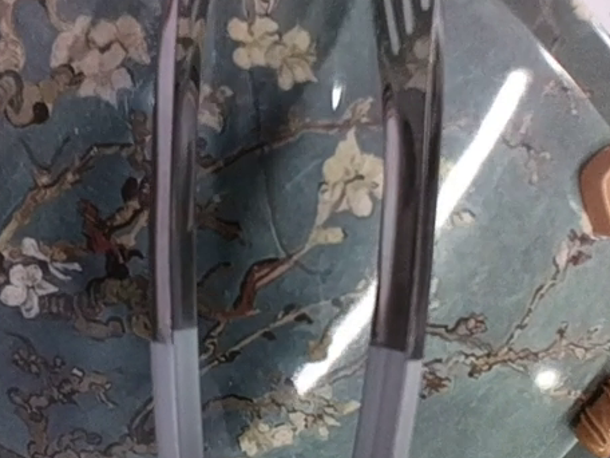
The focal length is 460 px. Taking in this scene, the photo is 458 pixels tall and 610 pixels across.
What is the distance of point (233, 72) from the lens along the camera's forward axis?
0.108m

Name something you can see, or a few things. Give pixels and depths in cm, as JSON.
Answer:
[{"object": "tray", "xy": [28, 122], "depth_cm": 10.3}]

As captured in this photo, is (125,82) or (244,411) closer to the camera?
(125,82)

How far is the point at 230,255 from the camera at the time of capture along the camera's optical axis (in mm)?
117

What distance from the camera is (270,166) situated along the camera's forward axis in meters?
0.114

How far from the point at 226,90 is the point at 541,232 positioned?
10.1cm

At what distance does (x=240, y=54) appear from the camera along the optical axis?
0.107m

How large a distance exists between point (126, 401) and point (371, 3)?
0.131m

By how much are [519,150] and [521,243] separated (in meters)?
0.028

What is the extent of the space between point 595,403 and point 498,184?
10.1 centimetres

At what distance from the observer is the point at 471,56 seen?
115 millimetres

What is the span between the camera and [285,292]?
121 mm

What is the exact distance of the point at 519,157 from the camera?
123mm

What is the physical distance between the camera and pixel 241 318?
0.121 m

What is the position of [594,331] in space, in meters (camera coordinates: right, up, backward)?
(0.107, -0.037, -0.142)

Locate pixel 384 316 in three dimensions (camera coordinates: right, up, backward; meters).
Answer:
(0.011, -0.012, -0.061)

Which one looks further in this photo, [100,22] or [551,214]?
[551,214]
